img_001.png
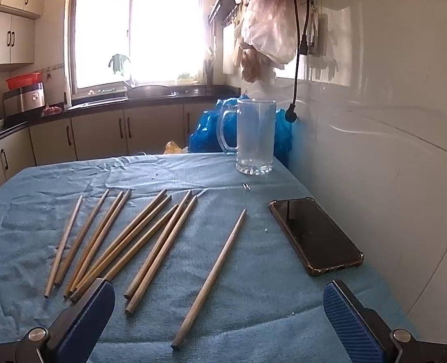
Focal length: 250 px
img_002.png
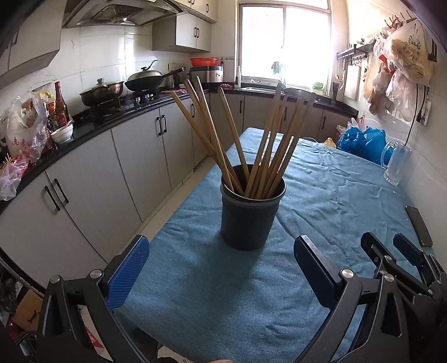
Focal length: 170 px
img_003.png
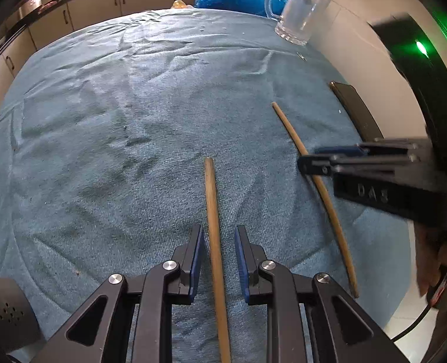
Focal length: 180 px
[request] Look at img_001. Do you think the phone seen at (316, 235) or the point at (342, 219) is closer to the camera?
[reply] the phone seen at (316, 235)
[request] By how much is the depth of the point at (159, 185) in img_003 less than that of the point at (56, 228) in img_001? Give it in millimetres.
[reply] 182 millimetres
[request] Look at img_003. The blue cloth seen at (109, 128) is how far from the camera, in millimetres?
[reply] about 137 millimetres
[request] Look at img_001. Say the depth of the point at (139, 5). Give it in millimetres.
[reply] about 1653 millimetres
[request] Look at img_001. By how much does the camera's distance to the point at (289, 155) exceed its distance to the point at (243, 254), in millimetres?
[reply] about 515 millimetres
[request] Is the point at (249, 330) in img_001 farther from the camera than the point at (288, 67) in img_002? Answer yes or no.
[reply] no
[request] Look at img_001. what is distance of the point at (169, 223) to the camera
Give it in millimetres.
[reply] about 334 millimetres
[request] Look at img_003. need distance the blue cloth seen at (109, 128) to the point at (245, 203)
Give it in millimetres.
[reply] about 139 millimetres
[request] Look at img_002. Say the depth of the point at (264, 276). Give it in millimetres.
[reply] about 203 millimetres
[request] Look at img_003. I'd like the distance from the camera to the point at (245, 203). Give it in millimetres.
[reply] about 142 millimetres
